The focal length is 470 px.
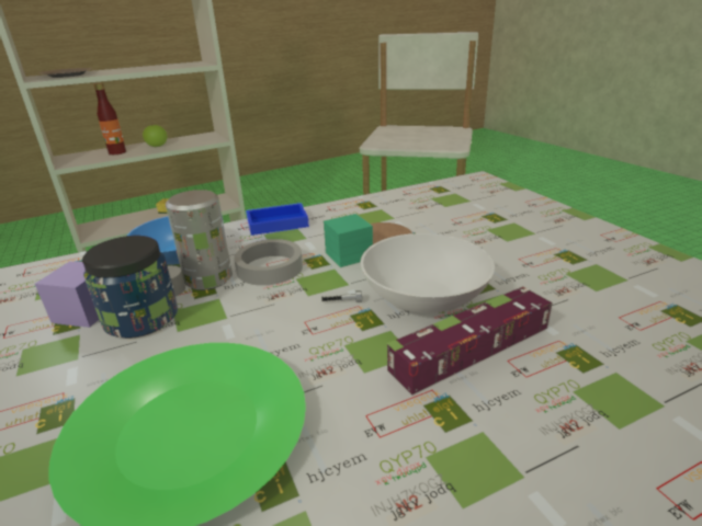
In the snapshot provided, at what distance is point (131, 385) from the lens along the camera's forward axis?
45.9cm

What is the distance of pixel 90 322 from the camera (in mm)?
569

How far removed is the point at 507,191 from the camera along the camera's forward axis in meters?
0.921

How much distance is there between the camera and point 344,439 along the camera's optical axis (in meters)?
0.407

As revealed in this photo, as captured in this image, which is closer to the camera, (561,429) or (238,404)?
(561,429)

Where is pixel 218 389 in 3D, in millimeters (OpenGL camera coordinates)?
(-130, -125, -461)

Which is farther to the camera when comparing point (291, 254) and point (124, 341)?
point (291, 254)

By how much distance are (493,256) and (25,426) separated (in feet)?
1.938

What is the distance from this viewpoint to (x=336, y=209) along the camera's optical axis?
870 mm

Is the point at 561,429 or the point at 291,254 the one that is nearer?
the point at 561,429

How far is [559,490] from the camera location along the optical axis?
0.358 m

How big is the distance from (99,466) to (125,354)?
0.159m

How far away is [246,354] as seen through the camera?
19.25 inches

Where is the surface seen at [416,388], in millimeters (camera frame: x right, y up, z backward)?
(62, -120, -448)

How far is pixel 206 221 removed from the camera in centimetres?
59.1

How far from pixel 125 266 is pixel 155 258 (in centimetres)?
3.6

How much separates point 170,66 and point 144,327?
1.404 m
